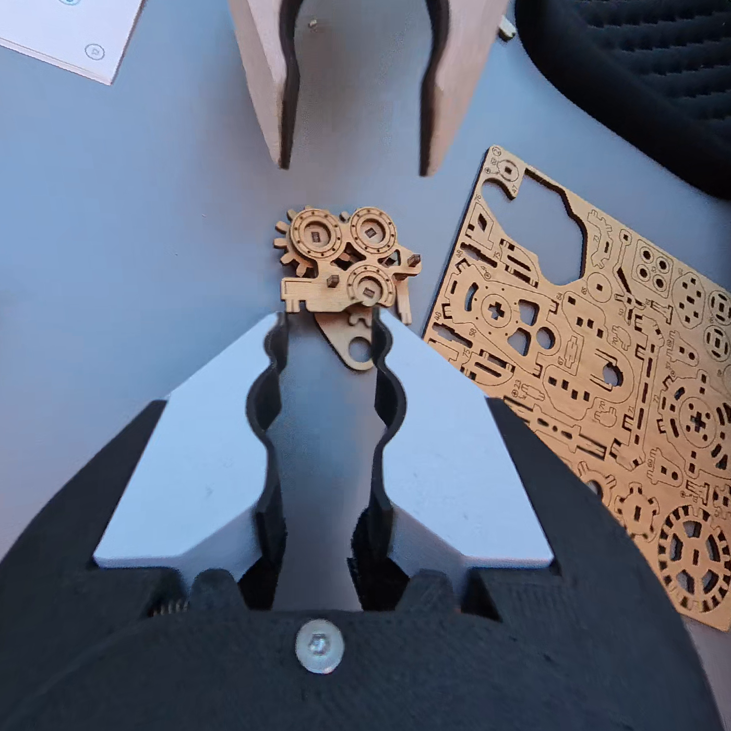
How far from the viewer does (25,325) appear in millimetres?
123

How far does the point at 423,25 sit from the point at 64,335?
214mm

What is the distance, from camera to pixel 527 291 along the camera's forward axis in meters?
0.195

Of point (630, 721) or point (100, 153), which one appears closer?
point (630, 721)

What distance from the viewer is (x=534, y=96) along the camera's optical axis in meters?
0.221

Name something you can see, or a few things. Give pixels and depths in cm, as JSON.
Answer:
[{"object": "small wooden gear assembly", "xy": [343, 264], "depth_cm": 16.1}, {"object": "laser-cut wooden parts sheet", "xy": [590, 367], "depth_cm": 20.1}]

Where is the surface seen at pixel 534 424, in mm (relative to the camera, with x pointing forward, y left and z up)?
(185, -70, -24)

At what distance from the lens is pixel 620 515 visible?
19.3 centimetres

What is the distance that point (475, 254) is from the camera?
191 mm

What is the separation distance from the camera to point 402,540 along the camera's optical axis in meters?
0.072

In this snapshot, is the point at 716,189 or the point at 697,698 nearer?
the point at 697,698

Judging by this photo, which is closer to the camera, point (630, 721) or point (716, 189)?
point (630, 721)

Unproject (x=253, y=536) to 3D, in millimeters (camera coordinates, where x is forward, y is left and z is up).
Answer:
(72, 20, -29)

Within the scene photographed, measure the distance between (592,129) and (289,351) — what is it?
0.208 meters

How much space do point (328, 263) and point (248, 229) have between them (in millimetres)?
34

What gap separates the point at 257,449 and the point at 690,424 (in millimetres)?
223

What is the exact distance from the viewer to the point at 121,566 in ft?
0.200

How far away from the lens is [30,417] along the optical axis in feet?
0.394
